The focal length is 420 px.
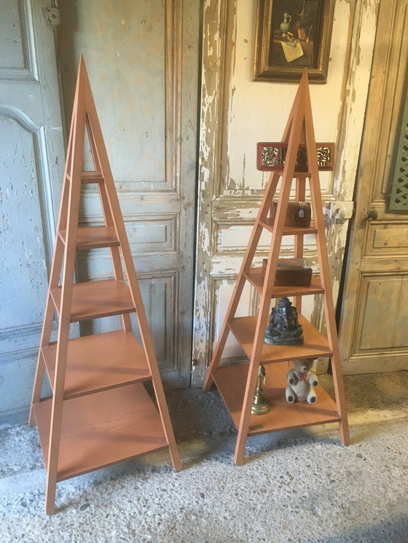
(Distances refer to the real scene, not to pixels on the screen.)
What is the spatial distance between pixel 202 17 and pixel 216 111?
1.34 feet

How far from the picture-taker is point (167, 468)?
1.96 meters

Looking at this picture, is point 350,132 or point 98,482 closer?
point 98,482

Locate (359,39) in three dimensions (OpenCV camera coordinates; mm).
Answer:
(771, -1150, 2094)

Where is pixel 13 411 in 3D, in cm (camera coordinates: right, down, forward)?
(-99, 73, 220)

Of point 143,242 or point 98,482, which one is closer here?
point 98,482

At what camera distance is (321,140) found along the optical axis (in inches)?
87.1

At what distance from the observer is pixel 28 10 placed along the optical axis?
173 centimetres

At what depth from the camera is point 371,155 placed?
2281mm

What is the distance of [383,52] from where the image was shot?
2137 millimetres

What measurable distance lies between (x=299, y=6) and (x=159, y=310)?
166 centimetres

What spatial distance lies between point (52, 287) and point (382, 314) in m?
1.94

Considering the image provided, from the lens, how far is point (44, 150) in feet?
6.26

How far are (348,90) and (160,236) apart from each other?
122 cm

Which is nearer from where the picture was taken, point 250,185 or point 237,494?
point 237,494

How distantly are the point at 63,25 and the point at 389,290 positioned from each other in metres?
2.23

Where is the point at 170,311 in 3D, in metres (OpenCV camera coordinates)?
(-0.19, 0.23, 2.39)

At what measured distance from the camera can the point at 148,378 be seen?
1.73 meters

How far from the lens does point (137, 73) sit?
1.97 meters

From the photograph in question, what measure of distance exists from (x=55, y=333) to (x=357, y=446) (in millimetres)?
1637

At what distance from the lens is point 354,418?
7.61 ft
